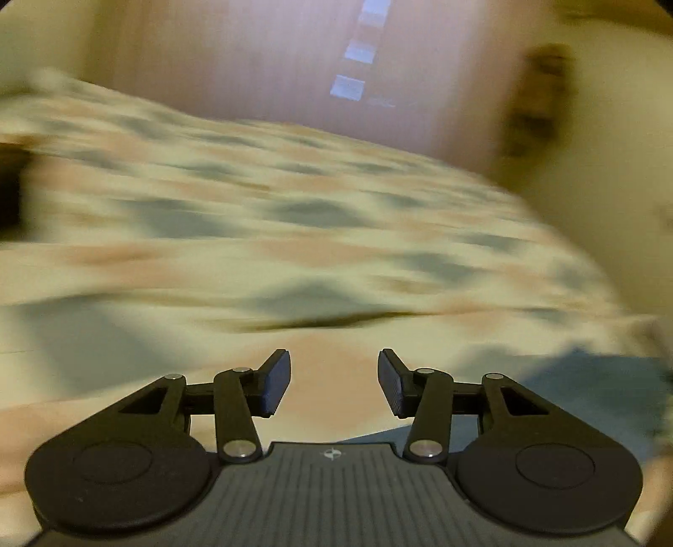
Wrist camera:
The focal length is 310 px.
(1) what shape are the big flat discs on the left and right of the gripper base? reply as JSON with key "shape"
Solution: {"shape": "round"}
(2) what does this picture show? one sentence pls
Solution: It's a blurry wrist-camera view of an open black gripper in front of a bed with a patterned cover.
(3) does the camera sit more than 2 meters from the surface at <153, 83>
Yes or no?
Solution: no
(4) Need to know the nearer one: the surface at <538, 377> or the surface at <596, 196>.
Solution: It looks like the surface at <538, 377> is nearer.
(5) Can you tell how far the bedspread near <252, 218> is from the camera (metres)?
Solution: Somewhere near 0.494 meters.
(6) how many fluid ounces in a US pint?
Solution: There are 16 US fluid ounces in a US pint.
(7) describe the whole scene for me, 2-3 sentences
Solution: A black two-fingered gripper is held open over a bed with a cream, grey and peach patterned cover. Some dark blue fabric lies on the right side of the bed. Behind it there's a pale brownish panel and a beige wall, all fairly blurry.
